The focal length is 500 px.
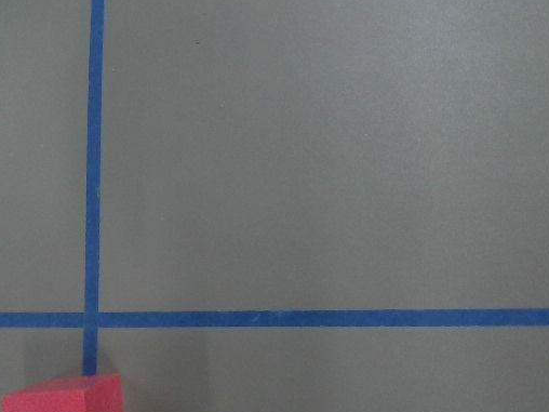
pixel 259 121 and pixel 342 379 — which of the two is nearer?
pixel 342 379

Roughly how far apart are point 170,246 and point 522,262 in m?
0.216

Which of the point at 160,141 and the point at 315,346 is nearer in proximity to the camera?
the point at 315,346

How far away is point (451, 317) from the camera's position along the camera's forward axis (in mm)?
300

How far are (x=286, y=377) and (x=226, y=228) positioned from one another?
0.327 feet

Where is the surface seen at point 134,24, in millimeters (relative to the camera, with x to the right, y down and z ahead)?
(-99, -129, 350)

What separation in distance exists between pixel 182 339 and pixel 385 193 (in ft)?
0.518

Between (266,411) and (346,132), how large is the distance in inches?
7.12

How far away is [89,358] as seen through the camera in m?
0.319

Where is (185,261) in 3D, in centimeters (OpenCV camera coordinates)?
(-5.8, 3.6, 32.2)

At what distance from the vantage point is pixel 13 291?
331mm

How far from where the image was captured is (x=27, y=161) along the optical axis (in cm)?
34.4

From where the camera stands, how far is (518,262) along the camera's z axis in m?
0.300

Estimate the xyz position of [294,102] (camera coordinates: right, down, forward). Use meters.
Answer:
(0.013, -0.068, 0.329)

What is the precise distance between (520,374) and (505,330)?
26mm

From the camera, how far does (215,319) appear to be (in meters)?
0.314

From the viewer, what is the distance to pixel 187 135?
1.095 feet

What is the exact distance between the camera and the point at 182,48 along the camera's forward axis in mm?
343

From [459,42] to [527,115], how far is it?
0.203 feet

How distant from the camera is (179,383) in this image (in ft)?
1.020
